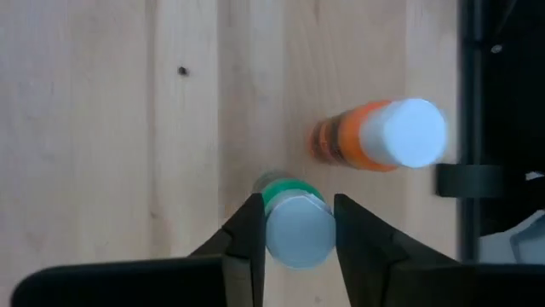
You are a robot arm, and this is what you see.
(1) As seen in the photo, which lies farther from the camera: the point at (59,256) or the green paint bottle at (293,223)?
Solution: It would be the point at (59,256).
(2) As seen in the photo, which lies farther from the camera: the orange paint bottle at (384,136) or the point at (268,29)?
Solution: It would be the point at (268,29).
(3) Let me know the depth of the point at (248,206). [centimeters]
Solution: Approximately 9.2 centimeters.
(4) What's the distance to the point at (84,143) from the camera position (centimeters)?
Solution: It's roughly 17.7 centimeters from the lens.
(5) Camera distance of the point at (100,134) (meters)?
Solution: Roughly 0.178 meters from the viewpoint.
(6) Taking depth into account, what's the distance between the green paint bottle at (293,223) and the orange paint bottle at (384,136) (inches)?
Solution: I get 1.8 inches.
